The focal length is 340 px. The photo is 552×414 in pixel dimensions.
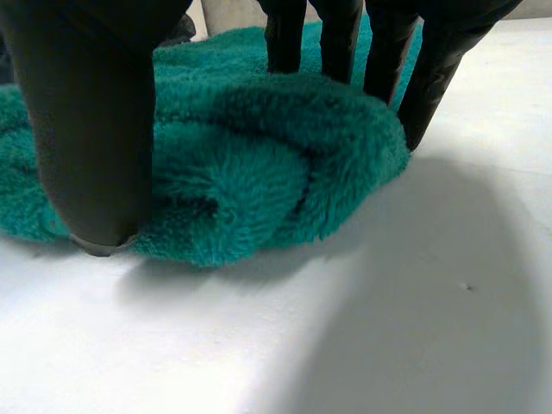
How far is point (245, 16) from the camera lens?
0.806 meters

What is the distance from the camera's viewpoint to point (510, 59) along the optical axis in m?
0.297

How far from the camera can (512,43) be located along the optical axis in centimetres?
35.2

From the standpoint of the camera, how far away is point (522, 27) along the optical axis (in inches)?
17.52

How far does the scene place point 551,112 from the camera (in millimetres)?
187

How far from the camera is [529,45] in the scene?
336 mm

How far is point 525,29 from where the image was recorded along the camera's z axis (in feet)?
1.404
